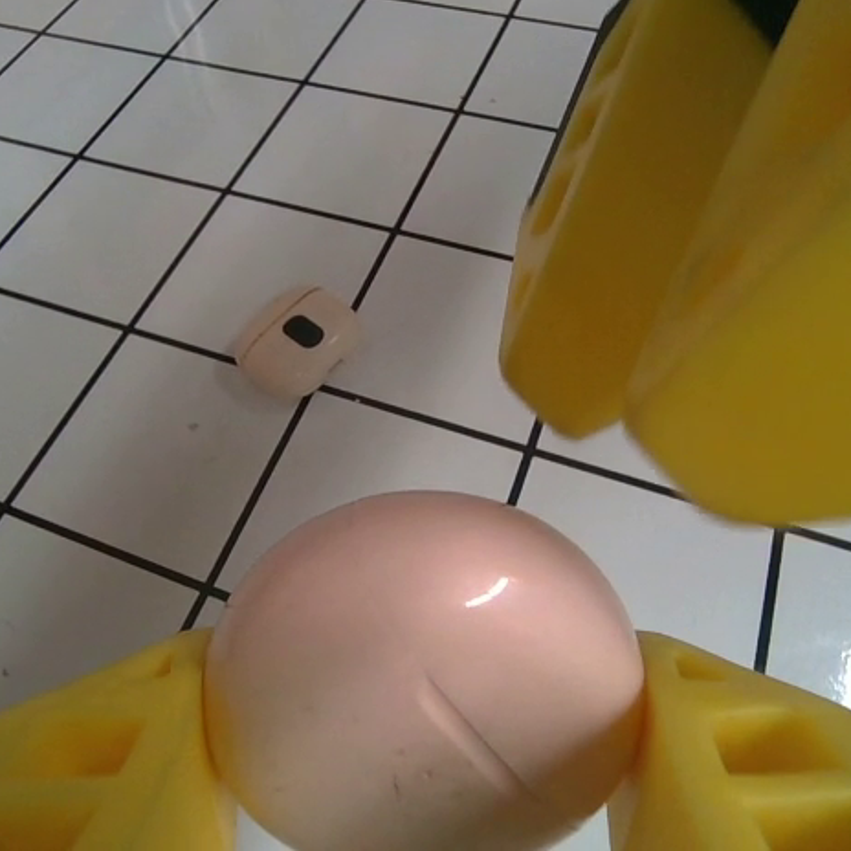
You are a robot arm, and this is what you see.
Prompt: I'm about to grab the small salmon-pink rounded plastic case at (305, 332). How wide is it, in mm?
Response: approximately 53 millimetres

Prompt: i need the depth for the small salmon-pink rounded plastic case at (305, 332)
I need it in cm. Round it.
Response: approximately 31 centimetres

